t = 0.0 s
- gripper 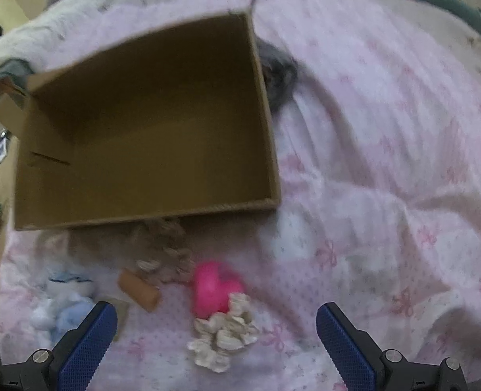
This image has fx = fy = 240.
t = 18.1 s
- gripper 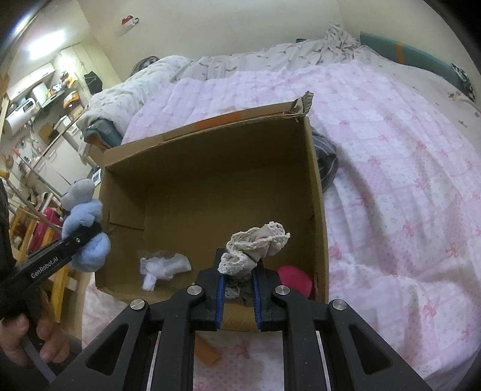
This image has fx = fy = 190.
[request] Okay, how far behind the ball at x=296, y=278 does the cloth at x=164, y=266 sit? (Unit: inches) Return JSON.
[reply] {"answer_in": 2.3}
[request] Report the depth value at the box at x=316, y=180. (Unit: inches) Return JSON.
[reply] {"answer_in": 5.2}
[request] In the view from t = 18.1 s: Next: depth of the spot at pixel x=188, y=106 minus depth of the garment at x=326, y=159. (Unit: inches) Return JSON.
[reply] {"answer_in": 14.7}
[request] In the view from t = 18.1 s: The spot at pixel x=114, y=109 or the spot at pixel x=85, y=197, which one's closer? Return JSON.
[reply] {"answer": "spot at pixel x=85, y=197"}
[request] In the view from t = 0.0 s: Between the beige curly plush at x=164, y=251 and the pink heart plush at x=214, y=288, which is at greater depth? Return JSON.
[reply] {"answer": "beige curly plush"}
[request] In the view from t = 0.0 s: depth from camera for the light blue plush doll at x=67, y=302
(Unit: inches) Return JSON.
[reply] {"answer_in": 6.8}
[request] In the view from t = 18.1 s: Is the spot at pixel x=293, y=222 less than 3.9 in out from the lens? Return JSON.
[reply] {"answer": false}
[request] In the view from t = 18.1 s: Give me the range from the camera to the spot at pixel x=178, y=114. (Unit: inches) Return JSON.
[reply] {"answer_in": 22.6}
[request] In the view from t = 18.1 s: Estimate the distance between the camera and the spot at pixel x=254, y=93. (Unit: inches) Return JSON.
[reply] {"answer_in": 19.8}
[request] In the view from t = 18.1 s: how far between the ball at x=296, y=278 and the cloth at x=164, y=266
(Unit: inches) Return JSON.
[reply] {"answer_in": 7.0}
